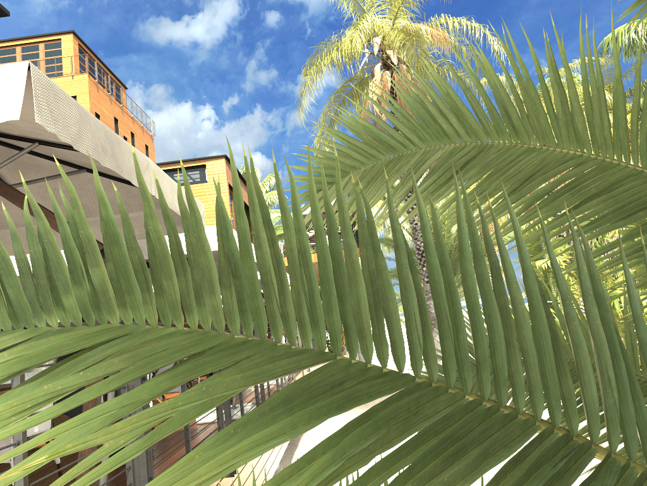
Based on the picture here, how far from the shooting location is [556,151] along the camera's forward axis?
133 cm

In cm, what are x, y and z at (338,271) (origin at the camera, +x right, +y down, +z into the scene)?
(2, 5, 68)

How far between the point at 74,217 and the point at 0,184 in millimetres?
2676

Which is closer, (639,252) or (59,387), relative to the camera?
(59,387)

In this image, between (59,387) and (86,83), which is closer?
(59,387)

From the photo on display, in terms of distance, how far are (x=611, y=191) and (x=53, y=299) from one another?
1.08 metres

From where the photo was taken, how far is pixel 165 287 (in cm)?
69

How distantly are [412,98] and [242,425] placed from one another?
4.37 feet

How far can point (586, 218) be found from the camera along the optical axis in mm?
1161

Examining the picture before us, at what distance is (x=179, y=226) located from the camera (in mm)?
4244

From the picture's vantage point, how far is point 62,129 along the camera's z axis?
82.6 inches

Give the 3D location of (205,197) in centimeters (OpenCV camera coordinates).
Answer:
(-412, -122, 1950)

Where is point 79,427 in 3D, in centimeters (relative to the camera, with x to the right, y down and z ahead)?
(-23, 18, 52)

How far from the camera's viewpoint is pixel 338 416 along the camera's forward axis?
16.1m

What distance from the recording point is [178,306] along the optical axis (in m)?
0.68

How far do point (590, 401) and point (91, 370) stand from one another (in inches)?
19.5

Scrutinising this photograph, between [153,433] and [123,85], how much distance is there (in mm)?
40939

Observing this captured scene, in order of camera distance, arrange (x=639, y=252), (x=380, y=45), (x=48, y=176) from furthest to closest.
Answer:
(x=380, y=45) > (x=48, y=176) > (x=639, y=252)

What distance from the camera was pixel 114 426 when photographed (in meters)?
0.42

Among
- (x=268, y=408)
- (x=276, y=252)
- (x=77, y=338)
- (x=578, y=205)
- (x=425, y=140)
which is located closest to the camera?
(x=268, y=408)

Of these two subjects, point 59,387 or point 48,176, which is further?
point 48,176

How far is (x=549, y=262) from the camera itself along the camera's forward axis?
8568 millimetres

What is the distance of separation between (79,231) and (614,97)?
1.13m
